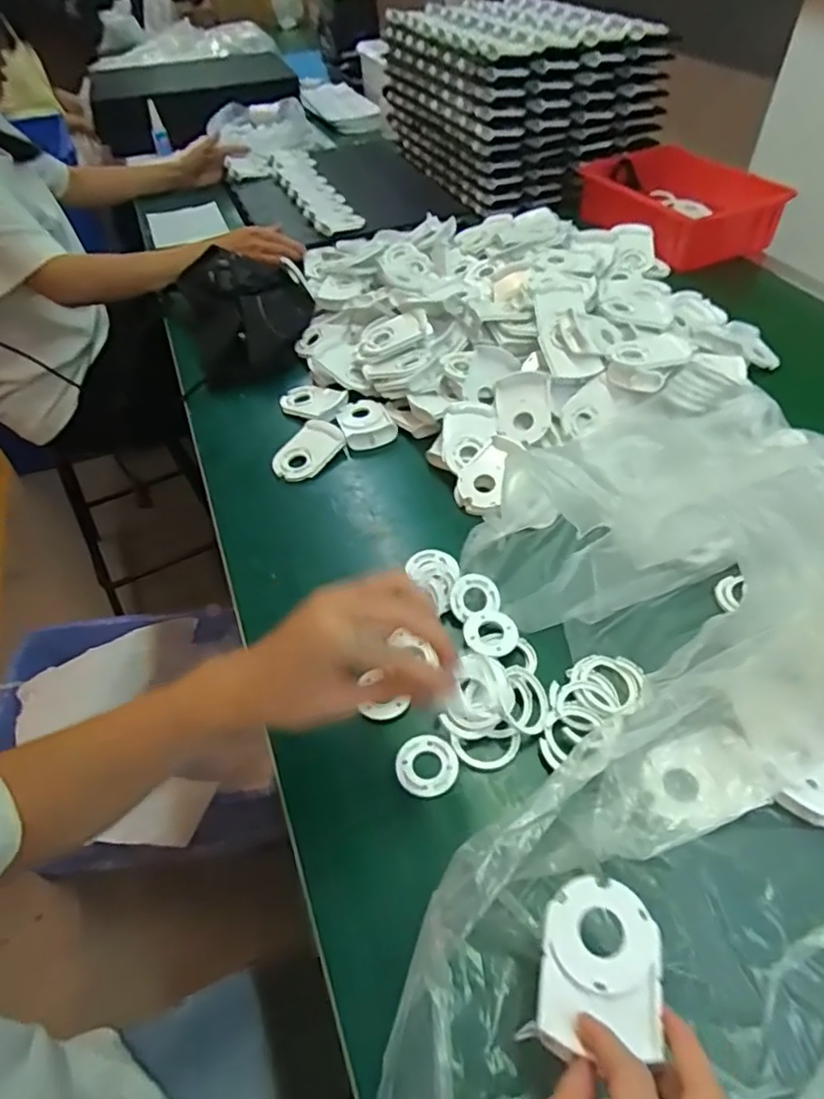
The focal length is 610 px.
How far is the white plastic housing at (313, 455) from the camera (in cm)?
68.3
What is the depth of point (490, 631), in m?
0.51
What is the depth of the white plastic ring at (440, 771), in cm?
44.3
